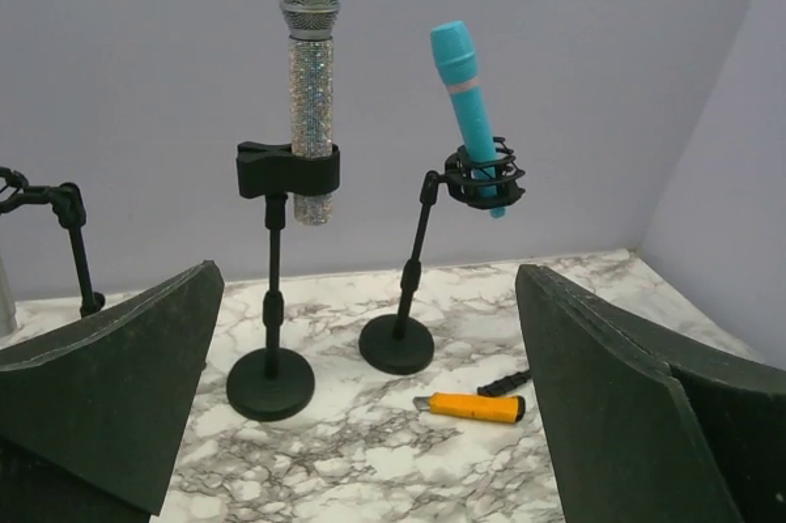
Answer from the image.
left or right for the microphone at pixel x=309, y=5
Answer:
The side of the gripper that the microphone at pixel x=309, y=5 is on is the left.
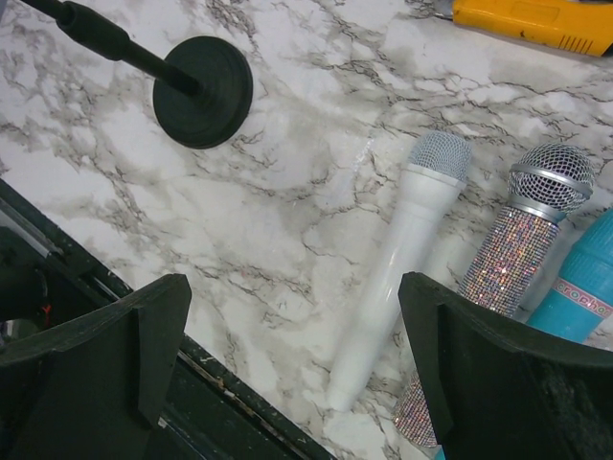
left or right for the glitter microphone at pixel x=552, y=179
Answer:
The side of the gripper that the glitter microphone at pixel x=552, y=179 is on is the right.
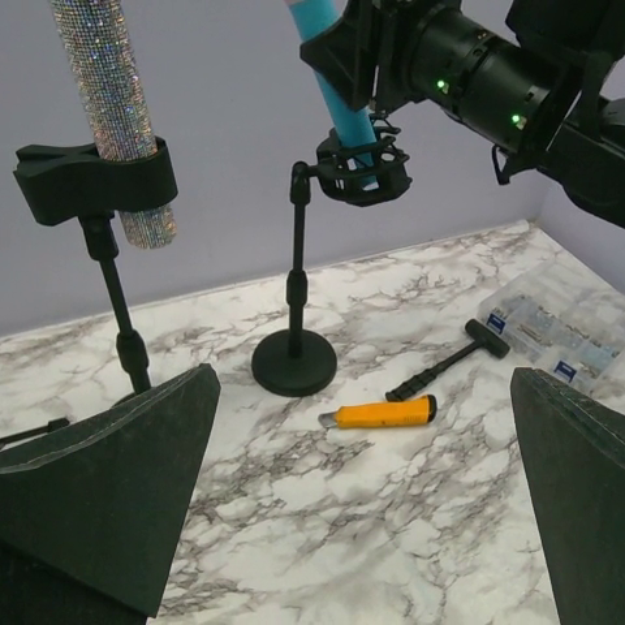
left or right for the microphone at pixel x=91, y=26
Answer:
The side of the gripper that the microphone at pixel x=91, y=26 is on is the left.
